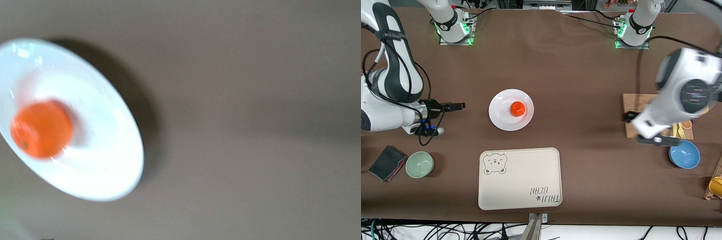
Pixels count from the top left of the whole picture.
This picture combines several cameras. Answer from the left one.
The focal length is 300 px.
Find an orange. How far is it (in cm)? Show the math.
Location: (43, 129)
Opposite edges: (22, 149), (64, 107)
Size in the image = √((64 - 22)² + (149 - 107)²) = 59 px
True size ≈ 7.5 cm
Distance = focal length · true size / size in the image = 300 · 7.5 / 59 = 38.1 cm
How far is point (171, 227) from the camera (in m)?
0.452
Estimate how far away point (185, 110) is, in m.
0.326
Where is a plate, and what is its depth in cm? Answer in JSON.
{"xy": [101, 159], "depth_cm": 41.2}
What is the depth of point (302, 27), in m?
0.240
